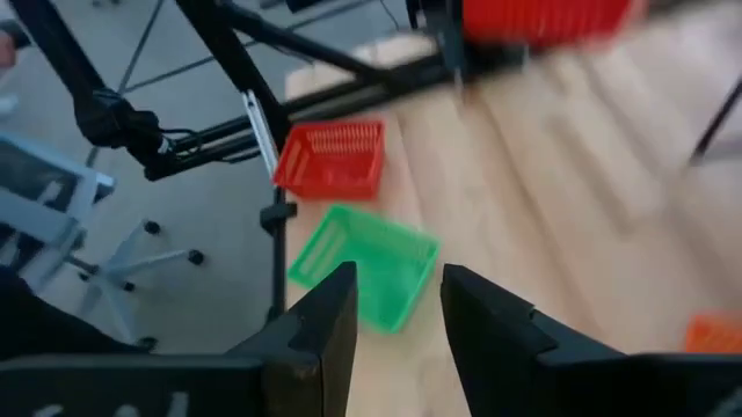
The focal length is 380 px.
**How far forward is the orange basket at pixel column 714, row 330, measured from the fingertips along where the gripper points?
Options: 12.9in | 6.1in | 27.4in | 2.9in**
6.1in

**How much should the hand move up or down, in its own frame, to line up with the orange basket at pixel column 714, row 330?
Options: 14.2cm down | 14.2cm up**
14.2cm down

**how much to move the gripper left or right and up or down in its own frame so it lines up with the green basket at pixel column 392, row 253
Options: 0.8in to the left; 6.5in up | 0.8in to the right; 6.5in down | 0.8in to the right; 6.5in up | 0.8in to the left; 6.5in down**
0.8in to the right; 6.5in down

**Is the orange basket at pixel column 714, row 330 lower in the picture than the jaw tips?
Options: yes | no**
yes

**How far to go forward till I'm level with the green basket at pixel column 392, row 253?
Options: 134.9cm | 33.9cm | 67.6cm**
33.9cm

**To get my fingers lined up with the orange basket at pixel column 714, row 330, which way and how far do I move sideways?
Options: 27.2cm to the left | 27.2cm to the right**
27.2cm to the right

